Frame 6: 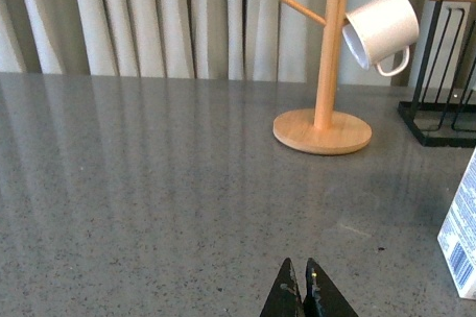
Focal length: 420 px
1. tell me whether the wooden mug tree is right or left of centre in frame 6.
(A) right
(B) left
(A) right
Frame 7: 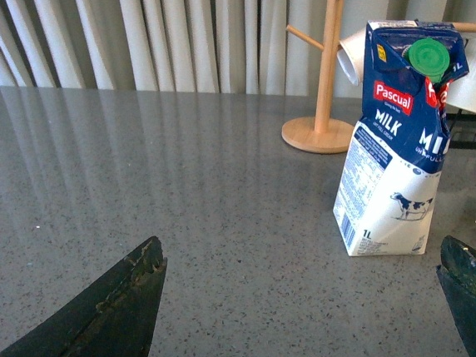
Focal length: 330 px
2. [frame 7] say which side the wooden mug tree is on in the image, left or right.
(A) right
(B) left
(A) right
